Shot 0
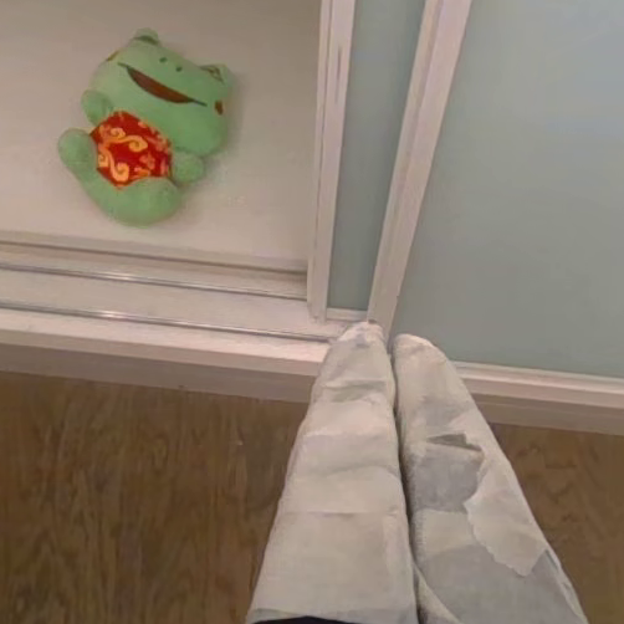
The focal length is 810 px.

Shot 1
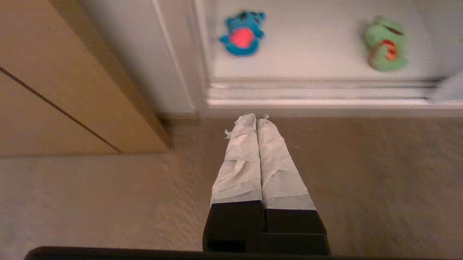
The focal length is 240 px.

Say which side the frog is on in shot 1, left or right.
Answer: Right
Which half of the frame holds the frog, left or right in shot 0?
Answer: Left
